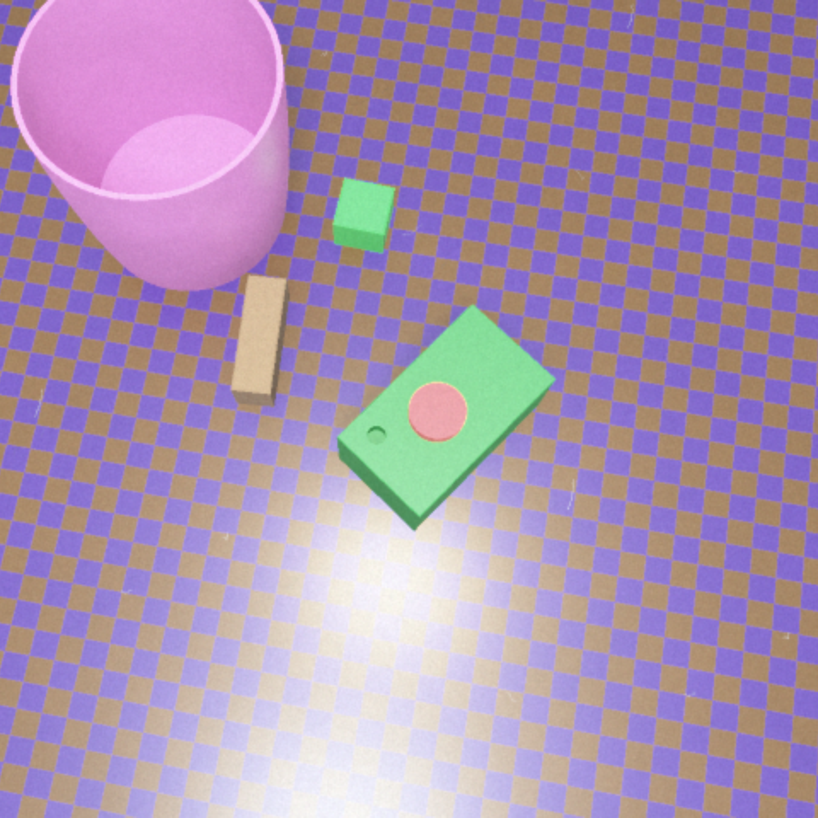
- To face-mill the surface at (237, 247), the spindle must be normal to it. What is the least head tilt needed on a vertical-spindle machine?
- 86 deg
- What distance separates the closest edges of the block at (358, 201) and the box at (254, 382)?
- 3.8 cm
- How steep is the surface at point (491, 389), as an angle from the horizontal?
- 0 deg
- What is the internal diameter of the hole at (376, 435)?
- 0.9 cm
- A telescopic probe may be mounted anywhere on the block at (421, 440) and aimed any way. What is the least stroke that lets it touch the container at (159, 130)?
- 10.1 cm
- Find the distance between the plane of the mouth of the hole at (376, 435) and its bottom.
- 0.9 cm
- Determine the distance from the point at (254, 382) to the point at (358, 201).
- 10.9 cm
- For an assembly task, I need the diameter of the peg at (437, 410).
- 2.6 cm
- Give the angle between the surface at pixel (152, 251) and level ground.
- 87 deg
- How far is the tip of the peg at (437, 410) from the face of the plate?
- 0.8 cm
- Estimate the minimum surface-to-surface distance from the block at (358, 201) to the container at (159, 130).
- 2.7 cm
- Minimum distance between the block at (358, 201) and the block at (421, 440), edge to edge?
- 6.2 cm
